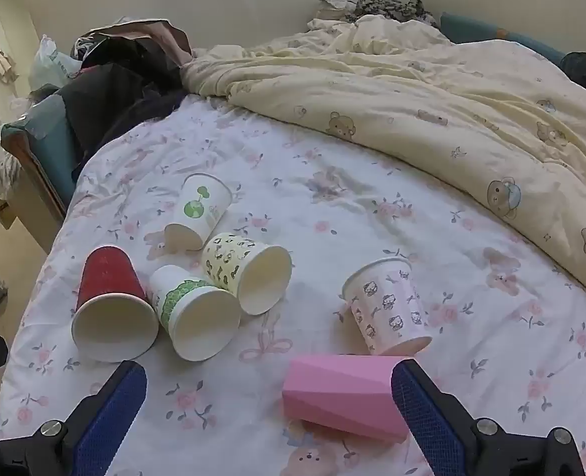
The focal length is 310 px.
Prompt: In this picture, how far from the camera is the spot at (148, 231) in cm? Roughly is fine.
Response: The spot at (148, 231) sits about 40 cm away.

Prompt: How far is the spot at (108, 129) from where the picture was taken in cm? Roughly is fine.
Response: 71 cm, roughly.

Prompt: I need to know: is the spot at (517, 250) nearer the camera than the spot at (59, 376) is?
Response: No

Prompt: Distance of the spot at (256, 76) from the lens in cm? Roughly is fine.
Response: It's roughly 65 cm from the lens.

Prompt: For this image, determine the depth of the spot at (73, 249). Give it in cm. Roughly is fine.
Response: Depth: 37 cm.

